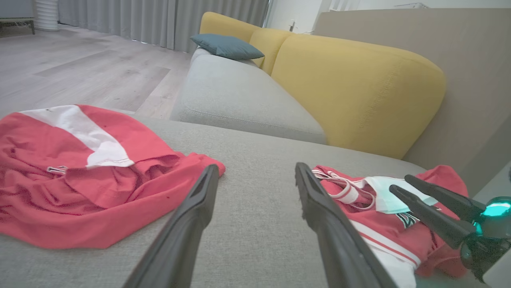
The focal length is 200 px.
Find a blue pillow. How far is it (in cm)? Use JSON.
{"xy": [225, 45], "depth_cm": 153.1}
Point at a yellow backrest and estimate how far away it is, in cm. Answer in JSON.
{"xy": [359, 88], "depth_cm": 68.0}
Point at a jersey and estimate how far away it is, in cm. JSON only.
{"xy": [383, 223], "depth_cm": 24.6}
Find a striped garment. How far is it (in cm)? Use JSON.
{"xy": [80, 192], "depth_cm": 17.7}
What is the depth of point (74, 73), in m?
1.367
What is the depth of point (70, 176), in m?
0.183
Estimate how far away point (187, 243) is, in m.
0.065
